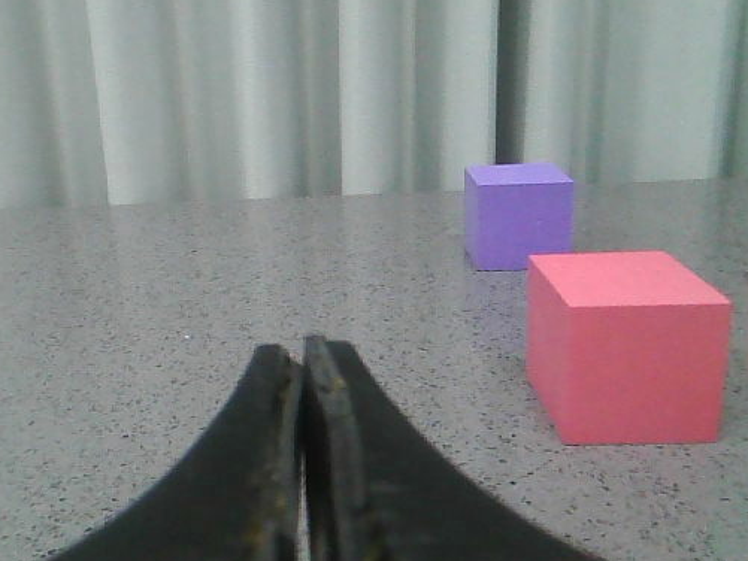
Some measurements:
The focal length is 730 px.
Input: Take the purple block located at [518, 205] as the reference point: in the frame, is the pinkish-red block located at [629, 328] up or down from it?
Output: Down
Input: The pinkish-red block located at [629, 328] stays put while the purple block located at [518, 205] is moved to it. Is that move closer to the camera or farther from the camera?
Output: Closer
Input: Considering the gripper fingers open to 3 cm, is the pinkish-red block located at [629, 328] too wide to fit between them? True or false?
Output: True
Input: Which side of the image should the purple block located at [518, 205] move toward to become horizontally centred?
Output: Left
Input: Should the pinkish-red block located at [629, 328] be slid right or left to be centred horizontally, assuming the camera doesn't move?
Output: Left
